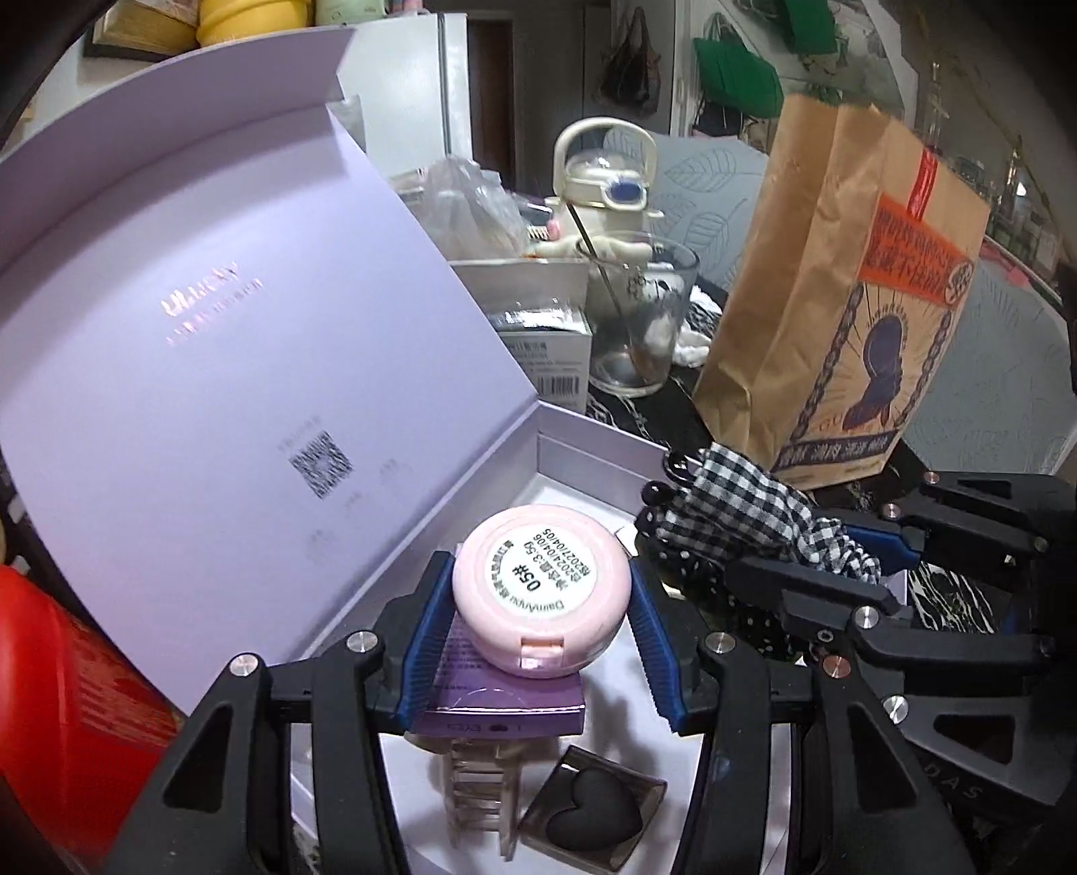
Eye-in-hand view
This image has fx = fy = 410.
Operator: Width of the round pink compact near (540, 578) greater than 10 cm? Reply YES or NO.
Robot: NO
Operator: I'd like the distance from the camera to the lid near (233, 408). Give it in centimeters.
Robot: 11.9 cm
